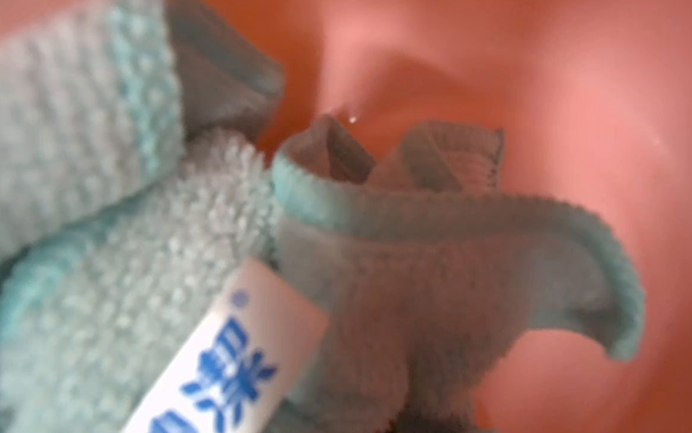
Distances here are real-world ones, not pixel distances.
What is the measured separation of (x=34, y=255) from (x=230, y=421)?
0.04m

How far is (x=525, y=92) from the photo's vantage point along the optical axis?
0.10m

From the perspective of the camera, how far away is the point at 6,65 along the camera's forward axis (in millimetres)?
48

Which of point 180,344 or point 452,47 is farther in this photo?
point 452,47

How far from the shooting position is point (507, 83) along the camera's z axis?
0.344 ft

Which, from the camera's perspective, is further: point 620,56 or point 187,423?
point 620,56

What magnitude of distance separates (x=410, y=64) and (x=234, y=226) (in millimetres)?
62

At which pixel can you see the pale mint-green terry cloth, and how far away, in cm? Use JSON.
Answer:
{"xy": [126, 285], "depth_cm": 6.0}

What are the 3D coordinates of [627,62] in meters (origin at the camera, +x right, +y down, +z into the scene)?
(0.073, -0.037, 0.101)

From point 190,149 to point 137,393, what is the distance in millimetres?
35

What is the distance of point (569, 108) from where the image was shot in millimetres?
106

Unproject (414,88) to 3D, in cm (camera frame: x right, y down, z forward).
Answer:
(1.8, -3.1, 10.3)

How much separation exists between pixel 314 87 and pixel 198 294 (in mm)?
55

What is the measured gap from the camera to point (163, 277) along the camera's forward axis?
6.1 cm

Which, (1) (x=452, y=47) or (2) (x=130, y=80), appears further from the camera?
(1) (x=452, y=47)

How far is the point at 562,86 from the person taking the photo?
0.10 meters

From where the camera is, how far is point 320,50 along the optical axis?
0.301 feet

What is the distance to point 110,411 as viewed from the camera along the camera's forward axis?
58mm
